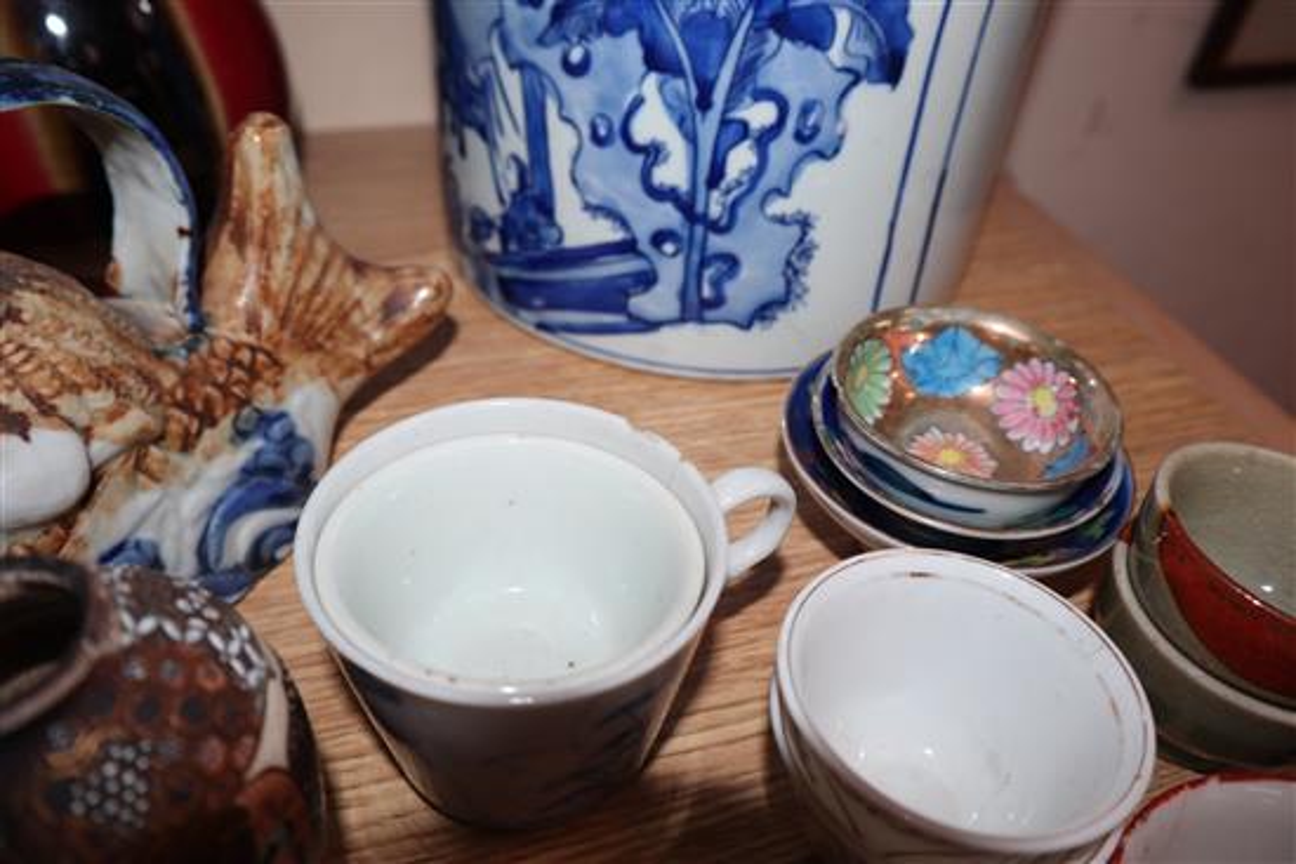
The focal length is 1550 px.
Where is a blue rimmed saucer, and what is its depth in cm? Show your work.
Pixel: (927, 535)
Edge pixels: (788, 455), (1096, 556)
Span in pixels = sqrt((1096 - 788)**2 + (556 - 455)**2) = 324 px
Physical span ~ 7.5 cm
Depth = focal length * physical span / span in pixels = 1550 * 7.5 / 324 = 35.9 cm
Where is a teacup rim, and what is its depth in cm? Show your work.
Pixel: (496, 688)
Edge pixels: (298, 552), (722, 589)
Span in pixels = sqrt((722 - 298)**2 + (589 - 552)**2) = 426 px
Physical span ~ 7.7 cm
Depth = focal length * physical span / span in pixels = 1550 * 7.7 / 426 = 28.0 cm
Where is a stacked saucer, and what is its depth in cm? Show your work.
Pixel: (962, 441)
Edge pixels: (790, 391), (1132, 488)
Span in pixels = sqrt((1132 - 790)**2 + (488 - 391)**2) = 355 px
Physical span ~ 8.9 cm
Depth = focal length * physical span / span in pixels = 1550 * 8.9 / 355 = 38.9 cm
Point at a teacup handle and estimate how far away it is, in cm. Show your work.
Pixel: (769, 523)
Edge pixels: (738, 580), (757, 469)
Span in pixels = sqrt((757 - 738)**2 + (580 - 469)**2) = 113 px
Physical span ~ 2.4 cm
Depth = focal length * physical span / span in pixels = 1550 * 2.4 / 113 = 32.9 cm
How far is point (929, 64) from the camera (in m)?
0.365
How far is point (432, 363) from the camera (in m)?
0.432
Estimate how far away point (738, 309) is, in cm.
40.5
